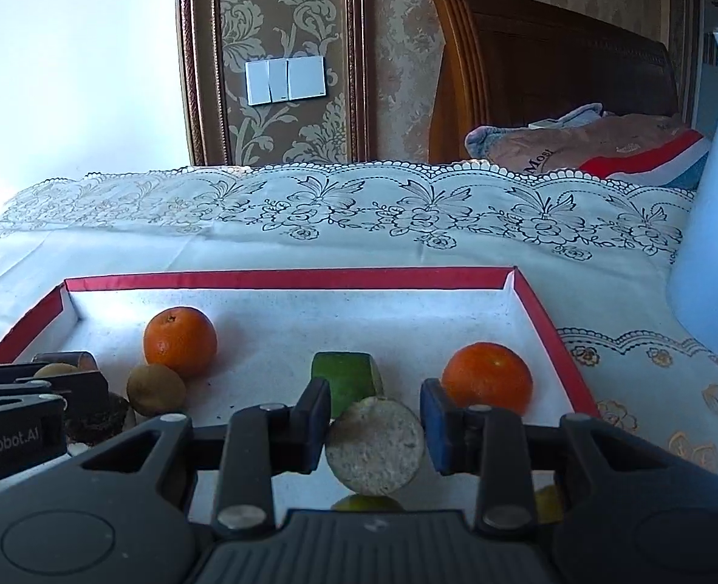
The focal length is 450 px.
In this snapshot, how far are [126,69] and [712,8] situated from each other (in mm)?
3664

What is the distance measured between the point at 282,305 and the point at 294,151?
729 millimetres

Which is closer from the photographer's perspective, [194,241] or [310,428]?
[310,428]

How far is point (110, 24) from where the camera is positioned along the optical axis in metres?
0.641

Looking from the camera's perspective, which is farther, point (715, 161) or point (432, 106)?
point (432, 106)

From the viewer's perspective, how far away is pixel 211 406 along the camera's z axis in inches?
8.88

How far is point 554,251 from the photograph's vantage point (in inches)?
14.42

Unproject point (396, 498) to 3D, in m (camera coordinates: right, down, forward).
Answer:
(0.015, 0.087, 0.176)

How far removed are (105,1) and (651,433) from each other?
97.0cm

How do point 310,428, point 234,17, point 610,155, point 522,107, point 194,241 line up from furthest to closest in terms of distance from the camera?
point 522,107
point 610,155
point 234,17
point 194,241
point 310,428

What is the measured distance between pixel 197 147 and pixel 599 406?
0.812 metres

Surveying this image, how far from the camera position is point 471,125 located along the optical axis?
1055mm

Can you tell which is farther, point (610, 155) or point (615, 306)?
point (610, 155)

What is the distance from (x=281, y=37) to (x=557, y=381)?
2.811 ft

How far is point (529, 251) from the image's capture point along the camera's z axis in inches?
14.37

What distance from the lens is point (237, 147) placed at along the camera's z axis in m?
0.859

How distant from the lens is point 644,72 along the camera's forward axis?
1.627m

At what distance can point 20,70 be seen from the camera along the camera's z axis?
0.598 m

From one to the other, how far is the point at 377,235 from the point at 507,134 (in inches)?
31.44

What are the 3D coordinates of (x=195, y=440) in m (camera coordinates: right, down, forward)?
(-0.035, 0.032, 0.088)

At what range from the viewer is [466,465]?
0.308ft

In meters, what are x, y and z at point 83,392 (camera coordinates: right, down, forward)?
(-0.128, 0.047, 0.178)

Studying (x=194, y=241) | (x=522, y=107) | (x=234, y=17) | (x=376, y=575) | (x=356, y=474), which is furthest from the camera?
(x=522, y=107)
